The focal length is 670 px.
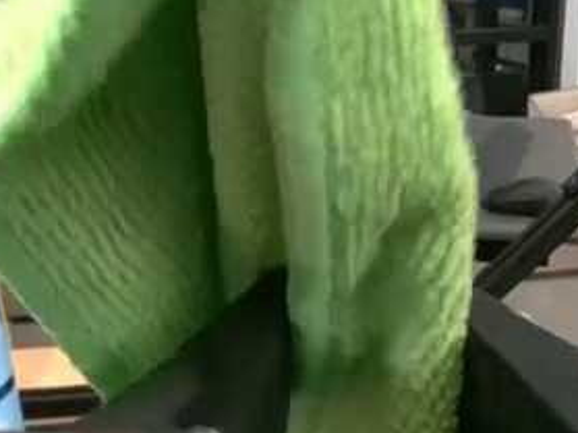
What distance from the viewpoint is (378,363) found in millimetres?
87

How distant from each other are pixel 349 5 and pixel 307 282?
0.034 m

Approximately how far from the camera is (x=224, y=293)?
10.4 centimetres

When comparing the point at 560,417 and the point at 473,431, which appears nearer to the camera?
the point at 560,417

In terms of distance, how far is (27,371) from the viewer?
0.657 metres

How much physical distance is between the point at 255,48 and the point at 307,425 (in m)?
0.051

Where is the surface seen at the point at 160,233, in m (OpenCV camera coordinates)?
(-0.018, 0.002, 0.094)

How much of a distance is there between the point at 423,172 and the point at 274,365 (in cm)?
2.9

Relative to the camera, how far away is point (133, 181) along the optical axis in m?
0.090

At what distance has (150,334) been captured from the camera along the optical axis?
3.83 inches

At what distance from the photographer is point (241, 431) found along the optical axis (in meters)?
0.067

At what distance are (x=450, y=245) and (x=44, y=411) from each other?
58.3 cm

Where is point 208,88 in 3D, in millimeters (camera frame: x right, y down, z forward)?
(-11, -17, 87)

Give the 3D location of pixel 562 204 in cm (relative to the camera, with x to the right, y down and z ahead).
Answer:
(20.9, -1.0, 51.4)

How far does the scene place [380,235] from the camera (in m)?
0.081

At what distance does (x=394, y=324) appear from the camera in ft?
0.276

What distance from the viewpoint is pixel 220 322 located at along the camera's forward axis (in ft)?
0.282

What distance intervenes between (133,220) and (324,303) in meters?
0.028
